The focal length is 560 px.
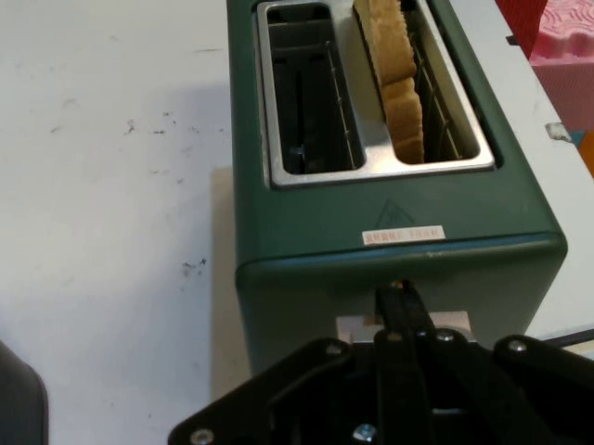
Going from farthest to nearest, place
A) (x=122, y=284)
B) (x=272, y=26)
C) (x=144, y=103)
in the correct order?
(x=144, y=103)
(x=122, y=284)
(x=272, y=26)

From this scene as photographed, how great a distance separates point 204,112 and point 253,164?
0.951 ft

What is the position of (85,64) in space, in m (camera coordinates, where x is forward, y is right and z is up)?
(0.565, -0.211, 0.158)

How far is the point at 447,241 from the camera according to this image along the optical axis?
210 mm

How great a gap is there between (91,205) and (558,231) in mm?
351

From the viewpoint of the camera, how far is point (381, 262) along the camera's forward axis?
20.8 cm

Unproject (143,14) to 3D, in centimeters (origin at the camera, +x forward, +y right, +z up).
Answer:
(61.8, -16.8, 22.7)

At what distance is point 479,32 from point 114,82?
0.362 metres

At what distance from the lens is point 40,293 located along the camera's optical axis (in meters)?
0.397

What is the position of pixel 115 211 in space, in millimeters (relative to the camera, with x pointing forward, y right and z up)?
(442, -143, 8)

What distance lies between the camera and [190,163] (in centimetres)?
47.2

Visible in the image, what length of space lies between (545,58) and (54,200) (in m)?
0.811

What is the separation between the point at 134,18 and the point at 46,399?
426 millimetres

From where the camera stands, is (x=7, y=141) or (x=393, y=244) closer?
(x=393, y=244)

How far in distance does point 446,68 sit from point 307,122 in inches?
4.68

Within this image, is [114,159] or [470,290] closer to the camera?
[470,290]

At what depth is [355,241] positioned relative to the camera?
0.692 feet

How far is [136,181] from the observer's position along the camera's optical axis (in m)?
0.461

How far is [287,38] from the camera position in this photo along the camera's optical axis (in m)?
0.331

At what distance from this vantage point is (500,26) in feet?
1.872

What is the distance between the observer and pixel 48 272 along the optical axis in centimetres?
40.8

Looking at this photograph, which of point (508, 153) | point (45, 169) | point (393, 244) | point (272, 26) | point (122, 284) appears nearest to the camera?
point (393, 244)

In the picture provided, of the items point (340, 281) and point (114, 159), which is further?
point (114, 159)
